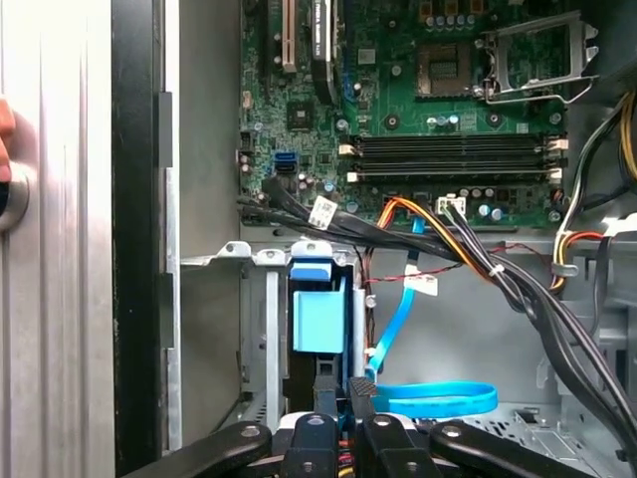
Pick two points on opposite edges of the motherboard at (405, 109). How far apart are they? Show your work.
True span ≈ 24.3 cm
Endpoints: (240, 103), (564, 116)
Span in the image = √((564 − 240)² + (116 − 103)²) = 324 px
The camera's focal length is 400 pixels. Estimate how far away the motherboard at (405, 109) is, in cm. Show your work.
Depth = focal length × true span / span in the image = 400 × 24.3 / 324 = 30.0 cm
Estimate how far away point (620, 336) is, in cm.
28.9
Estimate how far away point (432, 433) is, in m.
0.108
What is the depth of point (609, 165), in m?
0.287
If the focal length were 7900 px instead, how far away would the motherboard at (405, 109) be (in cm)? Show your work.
Depth = focal length × true span / span in the image = 7900 × 24.3 / 324 = 592.5 cm
